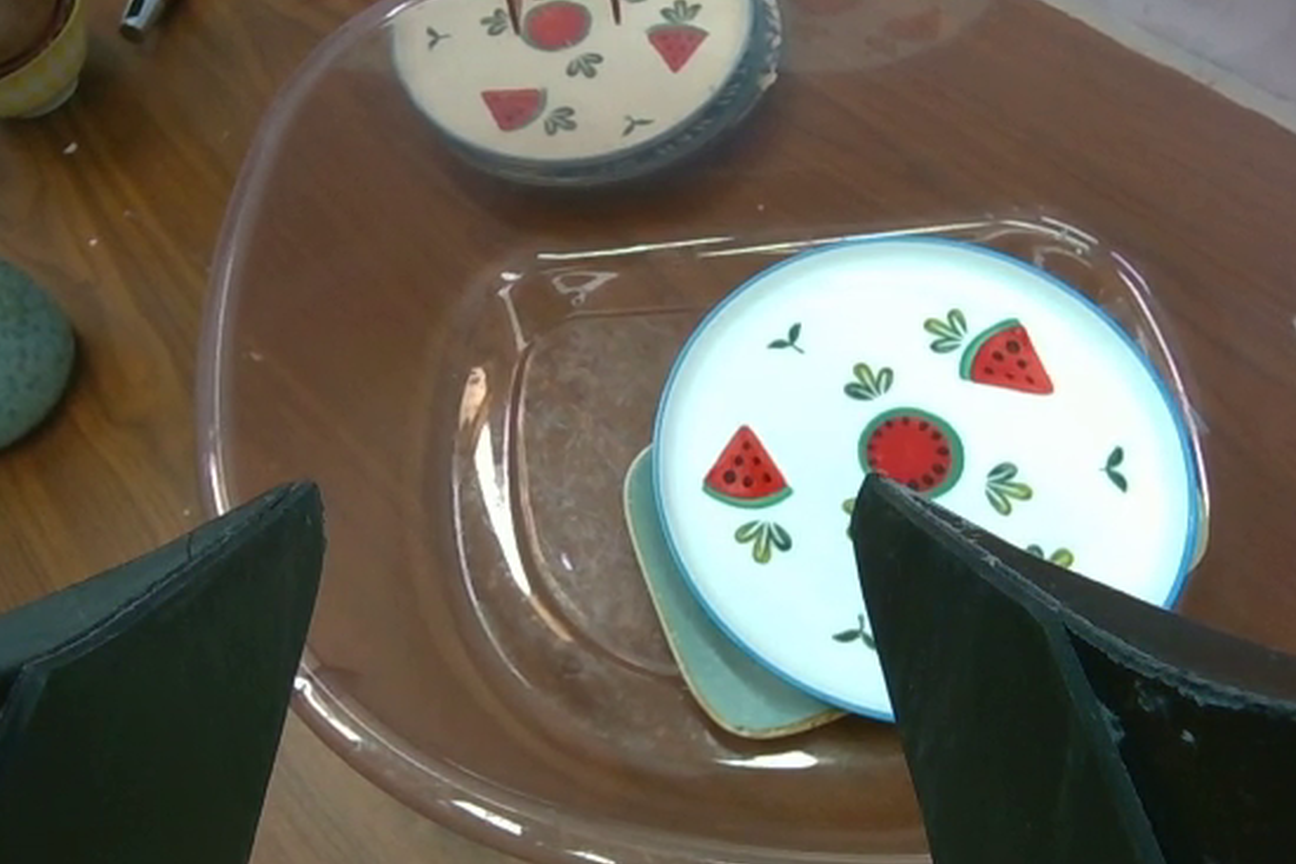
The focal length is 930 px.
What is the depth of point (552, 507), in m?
0.430
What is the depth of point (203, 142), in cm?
57.9
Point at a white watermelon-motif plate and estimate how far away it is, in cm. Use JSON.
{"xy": [934, 363], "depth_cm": 39.3}
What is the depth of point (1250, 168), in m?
0.455
